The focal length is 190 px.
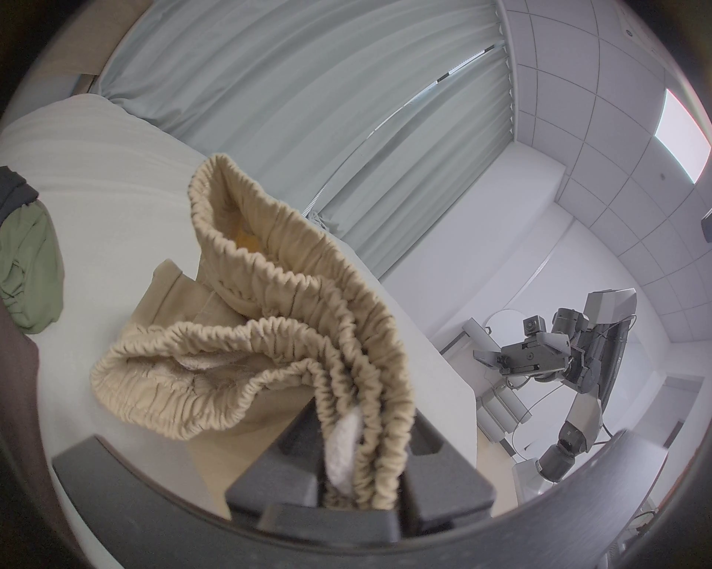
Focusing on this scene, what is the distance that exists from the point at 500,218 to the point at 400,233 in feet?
4.09

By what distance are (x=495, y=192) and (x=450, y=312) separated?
153.9 cm

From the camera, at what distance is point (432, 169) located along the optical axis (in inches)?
58.13

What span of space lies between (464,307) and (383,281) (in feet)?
3.44

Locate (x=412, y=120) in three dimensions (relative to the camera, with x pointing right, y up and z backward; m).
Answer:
(0.399, 1.149, -1.060)

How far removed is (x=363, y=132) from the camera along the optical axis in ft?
3.28

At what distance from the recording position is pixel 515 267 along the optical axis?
197.1 centimetres

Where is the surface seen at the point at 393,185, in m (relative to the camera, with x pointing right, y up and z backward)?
(0.301, 0.793, -1.418)

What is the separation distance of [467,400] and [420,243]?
5.856 feet

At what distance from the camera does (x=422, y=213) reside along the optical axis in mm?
1864

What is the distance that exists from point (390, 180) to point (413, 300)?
1347 millimetres

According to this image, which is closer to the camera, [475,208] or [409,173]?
[409,173]

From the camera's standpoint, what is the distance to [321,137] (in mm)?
919

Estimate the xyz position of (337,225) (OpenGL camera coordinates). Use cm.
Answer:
(-14.2, 46.1, -145.5)

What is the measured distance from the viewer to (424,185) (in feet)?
5.18

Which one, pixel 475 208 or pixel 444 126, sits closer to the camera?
pixel 444 126

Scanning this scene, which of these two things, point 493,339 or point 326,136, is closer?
point 326,136

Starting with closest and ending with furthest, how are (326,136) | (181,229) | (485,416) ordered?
(181,229) < (326,136) < (485,416)

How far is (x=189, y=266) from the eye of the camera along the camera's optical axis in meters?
0.23

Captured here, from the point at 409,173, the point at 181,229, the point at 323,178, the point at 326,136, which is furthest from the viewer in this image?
the point at 409,173

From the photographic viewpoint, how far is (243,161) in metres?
0.81

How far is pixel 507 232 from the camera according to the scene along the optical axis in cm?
180.9

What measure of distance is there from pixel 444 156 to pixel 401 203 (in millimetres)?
591
